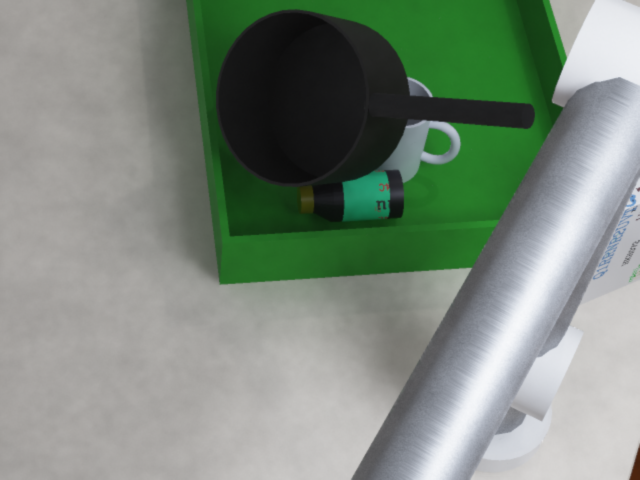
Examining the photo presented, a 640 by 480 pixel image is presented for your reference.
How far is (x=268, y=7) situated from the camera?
164.8cm

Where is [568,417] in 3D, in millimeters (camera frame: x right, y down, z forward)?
(243, 174, 1388)

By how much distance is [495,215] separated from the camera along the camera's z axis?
4.961 ft

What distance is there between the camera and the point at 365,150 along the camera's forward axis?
135.5cm

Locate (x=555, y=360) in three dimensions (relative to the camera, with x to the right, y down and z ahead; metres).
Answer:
(0.203, 0.104, 1.222)

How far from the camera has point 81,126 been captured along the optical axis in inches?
60.19

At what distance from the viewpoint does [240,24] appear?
162.9 centimetres

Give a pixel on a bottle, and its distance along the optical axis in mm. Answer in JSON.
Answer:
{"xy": [355, 198], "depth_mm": 1451}

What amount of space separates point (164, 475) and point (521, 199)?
49.8 centimetres

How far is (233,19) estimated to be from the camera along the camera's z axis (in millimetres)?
1632

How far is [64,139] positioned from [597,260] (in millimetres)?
631

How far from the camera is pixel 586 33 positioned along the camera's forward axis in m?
1.011

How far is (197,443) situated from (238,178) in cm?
31.1

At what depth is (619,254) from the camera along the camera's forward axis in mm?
1402

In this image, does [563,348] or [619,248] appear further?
[619,248]

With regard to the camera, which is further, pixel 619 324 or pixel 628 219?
pixel 619 324

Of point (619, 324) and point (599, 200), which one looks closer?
point (599, 200)

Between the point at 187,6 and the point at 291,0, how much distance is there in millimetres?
123
